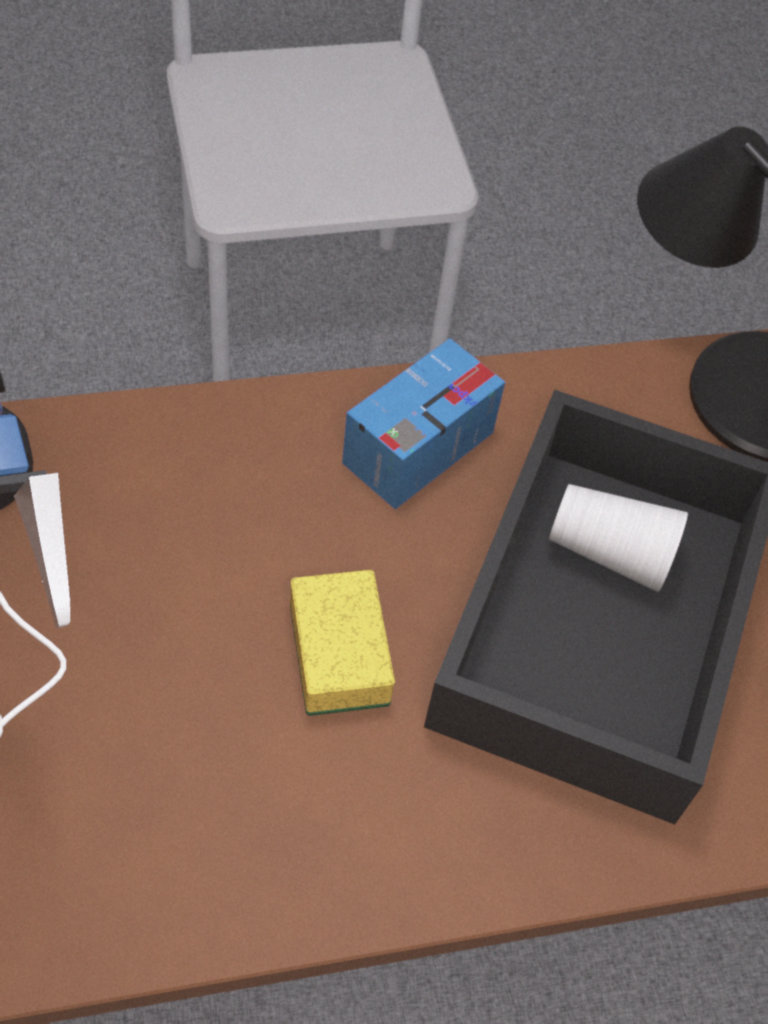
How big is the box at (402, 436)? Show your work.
True size ~ 14.4 cm
Opposite edges: (355, 473), (488, 369)
Size in the image = sqrt((488 - 355)**2 + (473 - 369)**2) = 169 px
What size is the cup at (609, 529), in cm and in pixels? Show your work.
True size ~ 9.6 cm
Opposite edges: (559, 511), (674, 552)
Size in the image = sqrt((674 - 559)**2 + (552 - 511)**2) = 122 px
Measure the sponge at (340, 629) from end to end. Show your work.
True size ~ 10.7 cm
Opposite edges: (332, 574), (352, 710)
Size in the image = sqrt((352 - 332)**2 + (710 - 574)**2) = 137 px
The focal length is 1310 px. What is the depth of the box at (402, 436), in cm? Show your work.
Distance from the camera = focal length * true size / size in the image = 1310 * 14.4 / 169 = 111.6 cm
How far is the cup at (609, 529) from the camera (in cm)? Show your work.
Distance from the camera = focal length * true size / size in the image = 1310 * 9.6 / 122 = 103.1 cm
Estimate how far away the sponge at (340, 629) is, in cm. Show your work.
Distance from the camera = focal length * true size / size in the image = 1310 * 10.7 / 137 = 102.3 cm
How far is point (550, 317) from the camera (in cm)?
252.0
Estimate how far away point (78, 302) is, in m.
2.445
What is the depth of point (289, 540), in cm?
108.9
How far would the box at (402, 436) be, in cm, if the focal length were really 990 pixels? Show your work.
Distance from the camera = focal length * true size / size in the image = 990 * 14.4 / 169 = 84.4 cm
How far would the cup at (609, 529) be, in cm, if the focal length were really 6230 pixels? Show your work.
Distance from the camera = focal length * true size / size in the image = 6230 * 9.6 / 122 = 490.2 cm
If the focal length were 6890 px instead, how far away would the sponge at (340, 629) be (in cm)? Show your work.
Distance from the camera = focal length * true size / size in the image = 6890 * 10.7 / 137 = 538.1 cm
